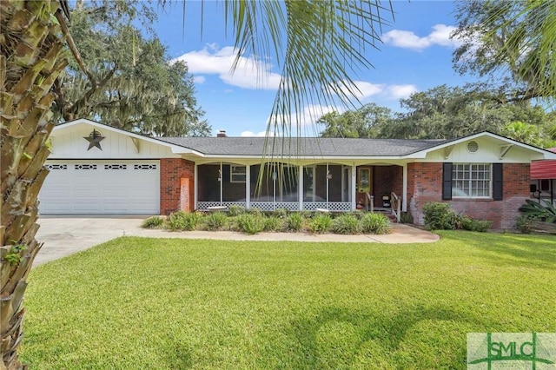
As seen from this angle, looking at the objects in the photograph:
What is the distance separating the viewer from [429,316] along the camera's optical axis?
3.69m

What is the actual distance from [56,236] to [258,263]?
6651mm

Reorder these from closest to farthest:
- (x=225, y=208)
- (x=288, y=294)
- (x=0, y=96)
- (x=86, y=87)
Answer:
1. (x=0, y=96)
2. (x=288, y=294)
3. (x=225, y=208)
4. (x=86, y=87)

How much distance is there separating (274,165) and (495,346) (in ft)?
11.3

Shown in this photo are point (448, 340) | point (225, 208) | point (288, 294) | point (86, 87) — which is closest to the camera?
point (448, 340)

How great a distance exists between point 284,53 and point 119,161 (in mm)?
13173

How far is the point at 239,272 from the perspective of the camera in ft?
17.8

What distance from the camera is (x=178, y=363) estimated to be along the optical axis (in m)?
2.76

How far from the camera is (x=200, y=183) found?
14461mm

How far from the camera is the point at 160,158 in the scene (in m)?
12.2

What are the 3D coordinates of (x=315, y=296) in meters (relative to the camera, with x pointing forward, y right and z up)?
(4.27, 0.57, -1.68)

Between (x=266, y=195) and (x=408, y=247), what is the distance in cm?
764

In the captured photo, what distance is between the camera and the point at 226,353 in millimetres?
2947

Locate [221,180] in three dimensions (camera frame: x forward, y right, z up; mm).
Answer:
(14414, -2890, 243)

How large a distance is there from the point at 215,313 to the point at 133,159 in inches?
416

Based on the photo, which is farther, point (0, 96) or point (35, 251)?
point (35, 251)

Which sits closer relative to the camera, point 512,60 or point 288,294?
point 512,60

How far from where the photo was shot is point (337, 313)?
3.74m

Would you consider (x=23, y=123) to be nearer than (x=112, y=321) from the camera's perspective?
Yes

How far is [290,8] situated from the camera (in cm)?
117

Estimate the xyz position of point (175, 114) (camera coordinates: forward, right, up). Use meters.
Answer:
(22.23, -8.06, 5.55)

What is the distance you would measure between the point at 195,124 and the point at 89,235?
2299 centimetres

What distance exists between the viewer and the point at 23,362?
2725 mm
